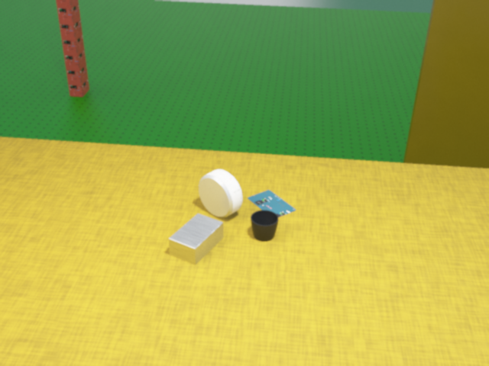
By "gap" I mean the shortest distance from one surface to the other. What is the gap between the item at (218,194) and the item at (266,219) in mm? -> About 38 mm.
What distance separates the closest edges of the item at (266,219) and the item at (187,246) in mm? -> About 48 mm.
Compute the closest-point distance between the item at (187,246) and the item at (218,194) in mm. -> About 39 mm.
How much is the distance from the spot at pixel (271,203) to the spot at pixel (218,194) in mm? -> About 125 mm.
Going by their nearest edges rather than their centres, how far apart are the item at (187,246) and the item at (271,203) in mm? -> About 109 mm.
